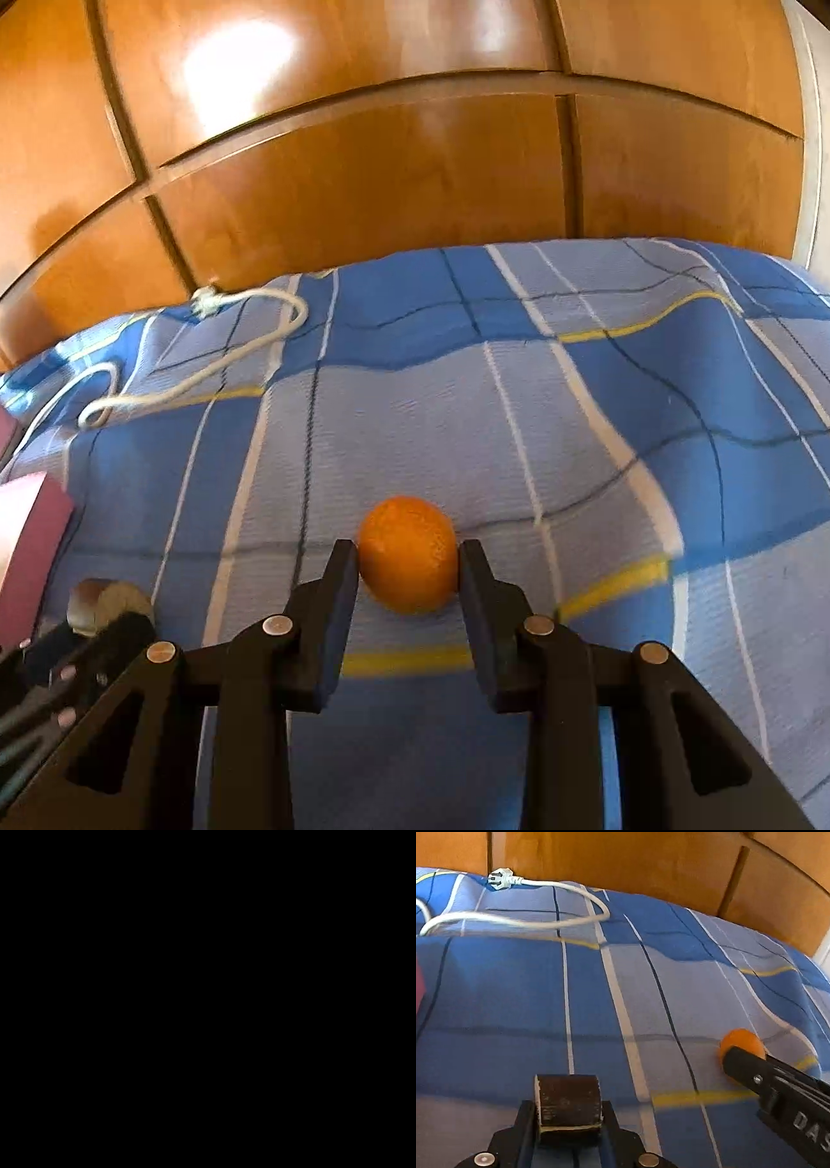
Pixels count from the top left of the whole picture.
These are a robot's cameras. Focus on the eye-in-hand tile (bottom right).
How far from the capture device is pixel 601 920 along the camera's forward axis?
272 mm

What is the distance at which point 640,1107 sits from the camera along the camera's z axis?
0.139m

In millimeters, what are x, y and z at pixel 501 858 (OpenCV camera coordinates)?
(-154, -205, 309)

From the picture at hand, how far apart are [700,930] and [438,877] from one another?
0.353 m

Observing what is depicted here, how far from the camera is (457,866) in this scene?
291mm

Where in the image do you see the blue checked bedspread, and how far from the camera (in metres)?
[611, 995], 0.201 metres

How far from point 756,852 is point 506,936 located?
1.452 ft

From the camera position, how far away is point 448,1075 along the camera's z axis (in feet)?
0.378

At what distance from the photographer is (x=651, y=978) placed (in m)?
0.229

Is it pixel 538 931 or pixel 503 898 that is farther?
pixel 503 898

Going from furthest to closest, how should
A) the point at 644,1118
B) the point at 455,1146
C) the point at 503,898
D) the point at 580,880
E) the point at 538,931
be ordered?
the point at 580,880 → the point at 503,898 → the point at 538,931 → the point at 644,1118 → the point at 455,1146

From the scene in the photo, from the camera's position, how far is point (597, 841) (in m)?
0.332

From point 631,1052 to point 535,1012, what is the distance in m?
0.066

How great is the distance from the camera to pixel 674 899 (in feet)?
1.387

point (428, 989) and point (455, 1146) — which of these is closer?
point (455, 1146)

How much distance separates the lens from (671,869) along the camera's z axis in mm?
385

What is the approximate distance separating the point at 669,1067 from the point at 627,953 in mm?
118

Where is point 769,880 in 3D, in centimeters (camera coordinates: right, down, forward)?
(29.3, -23.6, 42.6)
